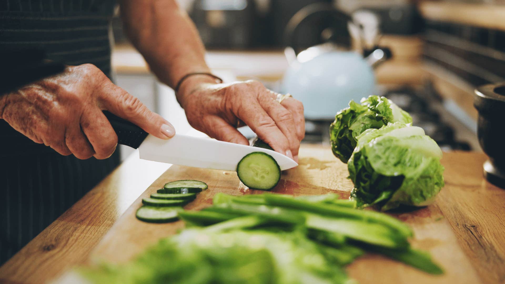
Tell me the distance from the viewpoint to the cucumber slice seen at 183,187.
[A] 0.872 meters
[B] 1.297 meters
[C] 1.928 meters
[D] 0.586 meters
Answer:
[D] 0.586 meters
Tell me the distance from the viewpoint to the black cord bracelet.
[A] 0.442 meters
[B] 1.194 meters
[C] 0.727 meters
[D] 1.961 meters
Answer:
[C] 0.727 meters
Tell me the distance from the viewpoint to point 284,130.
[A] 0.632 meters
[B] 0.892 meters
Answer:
[A] 0.632 meters
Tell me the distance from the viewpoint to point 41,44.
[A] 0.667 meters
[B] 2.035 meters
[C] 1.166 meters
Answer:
[A] 0.667 meters
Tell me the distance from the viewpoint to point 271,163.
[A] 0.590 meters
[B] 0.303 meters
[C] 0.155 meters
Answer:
[A] 0.590 meters
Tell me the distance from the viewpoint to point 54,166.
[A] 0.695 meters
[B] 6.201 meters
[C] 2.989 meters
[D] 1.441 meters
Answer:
[A] 0.695 meters
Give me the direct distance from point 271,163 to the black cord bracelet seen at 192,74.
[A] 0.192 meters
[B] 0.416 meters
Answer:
[A] 0.192 meters
